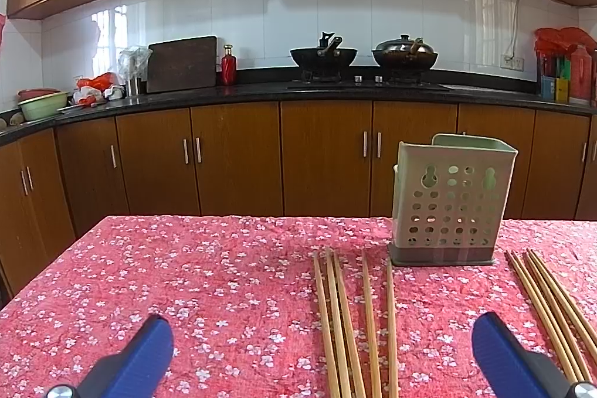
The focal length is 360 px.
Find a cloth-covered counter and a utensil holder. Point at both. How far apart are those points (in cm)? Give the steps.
Cloth-covered counter: at (185, 305), depth ≈ 33.8 cm
Utensil holder: at (449, 205), depth ≈ 38.3 cm
Gap in the image plane ≈ 29.7 cm
Depth gap = 38.3 - 33.8 = 4.5 cm
Total distance = √(gap in the image plane² + depth gap²) = √(29.7² + 4.5²) = 30.0 cm
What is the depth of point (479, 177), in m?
0.365
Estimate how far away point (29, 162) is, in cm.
120.2
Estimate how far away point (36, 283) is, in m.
0.344
